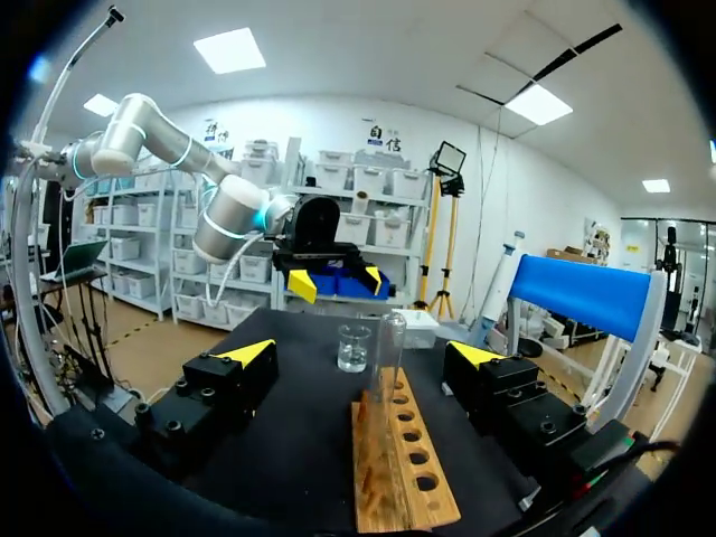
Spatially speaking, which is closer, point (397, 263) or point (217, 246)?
point (217, 246)

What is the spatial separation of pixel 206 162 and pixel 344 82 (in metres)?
2.125

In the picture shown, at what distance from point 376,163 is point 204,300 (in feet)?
7.119

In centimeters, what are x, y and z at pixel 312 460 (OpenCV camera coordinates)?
(-6.0, 23.9, 20.5)

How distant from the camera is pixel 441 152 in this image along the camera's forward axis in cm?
157.2

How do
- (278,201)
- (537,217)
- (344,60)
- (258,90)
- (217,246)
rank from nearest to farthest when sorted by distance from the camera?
(217,246), (278,201), (344,60), (258,90), (537,217)

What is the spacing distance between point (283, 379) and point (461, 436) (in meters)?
0.315

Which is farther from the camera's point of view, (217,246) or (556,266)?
(217,246)

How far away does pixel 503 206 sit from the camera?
2488mm

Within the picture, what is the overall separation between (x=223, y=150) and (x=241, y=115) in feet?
1.582

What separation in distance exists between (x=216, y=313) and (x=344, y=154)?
181.2 cm

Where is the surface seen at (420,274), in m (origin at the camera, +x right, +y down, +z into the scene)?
(0.465, 0.100, 1.879)

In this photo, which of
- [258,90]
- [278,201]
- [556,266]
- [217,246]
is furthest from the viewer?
[258,90]

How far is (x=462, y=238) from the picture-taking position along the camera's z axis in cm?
245.0

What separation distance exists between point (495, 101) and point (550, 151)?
1449 millimetres

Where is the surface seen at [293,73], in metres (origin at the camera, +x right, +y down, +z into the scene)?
(-0.705, -1.928, 1.760)

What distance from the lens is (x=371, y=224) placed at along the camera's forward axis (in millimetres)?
1894

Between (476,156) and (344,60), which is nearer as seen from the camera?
(344,60)

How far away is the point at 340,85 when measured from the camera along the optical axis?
6.579ft

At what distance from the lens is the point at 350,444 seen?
24.1cm

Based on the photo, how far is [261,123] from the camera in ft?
7.153

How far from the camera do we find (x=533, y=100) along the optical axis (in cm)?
142.7

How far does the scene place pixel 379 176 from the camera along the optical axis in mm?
1856
